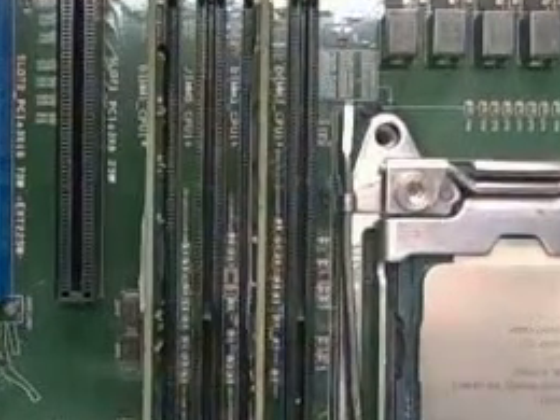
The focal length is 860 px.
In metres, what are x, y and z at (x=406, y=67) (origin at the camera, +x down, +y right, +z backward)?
(-0.031, 0.027, -0.193)

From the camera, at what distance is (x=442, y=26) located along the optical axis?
187mm

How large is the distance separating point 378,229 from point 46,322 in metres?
0.076

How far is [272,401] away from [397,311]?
0.034 m

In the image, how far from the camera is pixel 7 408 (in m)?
0.186

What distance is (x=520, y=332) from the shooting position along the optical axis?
0.613 ft

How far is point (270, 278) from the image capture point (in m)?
0.189

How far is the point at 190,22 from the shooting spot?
187mm

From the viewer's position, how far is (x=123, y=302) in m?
0.188

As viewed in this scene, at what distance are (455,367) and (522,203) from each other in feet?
0.125

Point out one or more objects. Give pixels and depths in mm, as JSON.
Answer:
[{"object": "cpu socket", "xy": [522, 332], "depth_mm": 187}]

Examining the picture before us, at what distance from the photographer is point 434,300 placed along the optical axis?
0.610ft

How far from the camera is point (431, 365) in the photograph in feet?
0.610

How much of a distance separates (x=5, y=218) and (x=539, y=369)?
121 mm

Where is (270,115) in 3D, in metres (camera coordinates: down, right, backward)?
(-0.021, -0.002, -0.190)
